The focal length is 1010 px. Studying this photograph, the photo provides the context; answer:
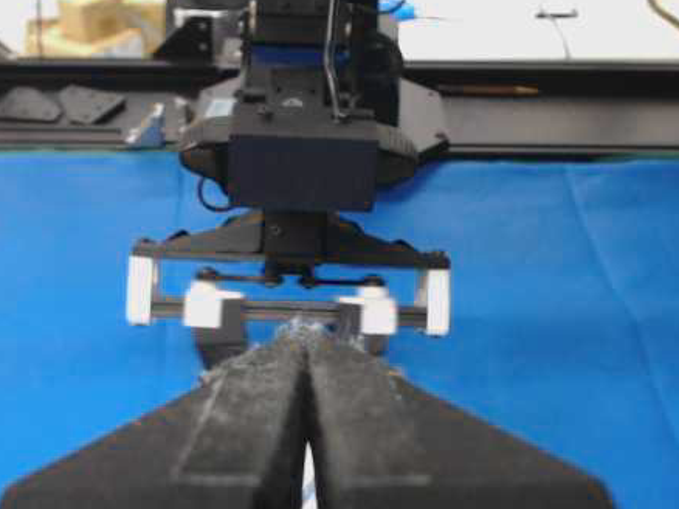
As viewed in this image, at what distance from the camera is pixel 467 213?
71.2cm

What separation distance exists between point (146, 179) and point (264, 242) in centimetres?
29.6

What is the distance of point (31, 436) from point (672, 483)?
328 millimetres

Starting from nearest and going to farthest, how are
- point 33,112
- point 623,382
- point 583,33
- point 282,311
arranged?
point 282,311, point 623,382, point 33,112, point 583,33

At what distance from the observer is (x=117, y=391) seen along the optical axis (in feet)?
1.804

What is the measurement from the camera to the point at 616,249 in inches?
26.68

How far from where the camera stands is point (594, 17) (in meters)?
1.172

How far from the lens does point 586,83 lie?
91.9 cm

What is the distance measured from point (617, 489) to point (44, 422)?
0.976 feet

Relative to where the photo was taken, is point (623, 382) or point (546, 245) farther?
point (546, 245)

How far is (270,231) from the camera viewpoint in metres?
0.473

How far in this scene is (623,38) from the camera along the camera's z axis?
111.9 cm

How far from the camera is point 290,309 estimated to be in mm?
471

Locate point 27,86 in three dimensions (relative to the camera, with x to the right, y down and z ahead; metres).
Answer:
(-0.279, -0.150, 0.904)

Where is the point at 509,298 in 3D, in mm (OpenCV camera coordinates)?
(106, 28, 630)

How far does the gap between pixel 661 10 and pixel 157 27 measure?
178.5 cm

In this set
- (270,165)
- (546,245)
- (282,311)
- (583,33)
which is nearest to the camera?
(270,165)

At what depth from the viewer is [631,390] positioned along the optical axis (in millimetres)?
560

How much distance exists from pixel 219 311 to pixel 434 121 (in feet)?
1.264

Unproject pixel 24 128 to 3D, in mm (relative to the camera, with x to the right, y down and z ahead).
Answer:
(-261, -105, 835)

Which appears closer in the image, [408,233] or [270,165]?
[270,165]

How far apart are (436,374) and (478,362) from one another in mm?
27

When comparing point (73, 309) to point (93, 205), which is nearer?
point (73, 309)
